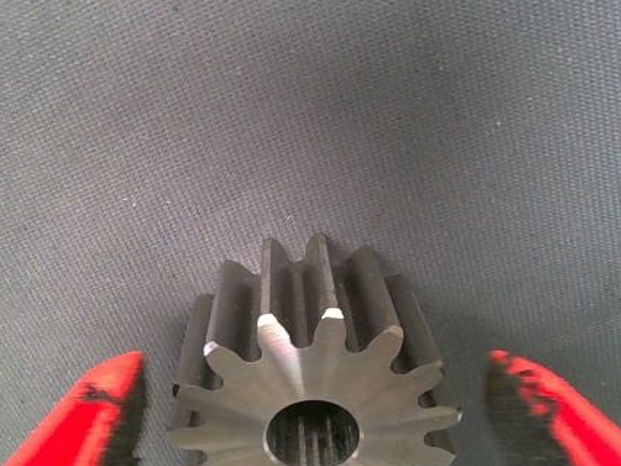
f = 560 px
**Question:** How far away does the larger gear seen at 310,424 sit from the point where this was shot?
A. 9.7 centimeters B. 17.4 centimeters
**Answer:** A. 9.7 centimeters

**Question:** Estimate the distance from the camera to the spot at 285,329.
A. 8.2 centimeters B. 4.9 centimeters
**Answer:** A. 8.2 centimeters

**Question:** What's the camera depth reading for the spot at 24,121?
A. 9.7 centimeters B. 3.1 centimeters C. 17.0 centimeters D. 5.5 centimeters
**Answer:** A. 9.7 centimeters

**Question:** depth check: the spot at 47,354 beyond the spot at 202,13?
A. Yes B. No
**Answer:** A. Yes

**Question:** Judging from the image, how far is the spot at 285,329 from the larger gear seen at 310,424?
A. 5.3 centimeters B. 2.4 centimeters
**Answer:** B. 2.4 centimeters

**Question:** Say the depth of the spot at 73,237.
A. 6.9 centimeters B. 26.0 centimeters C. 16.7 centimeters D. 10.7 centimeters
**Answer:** D. 10.7 centimeters

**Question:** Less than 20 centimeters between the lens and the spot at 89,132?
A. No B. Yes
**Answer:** B. Yes

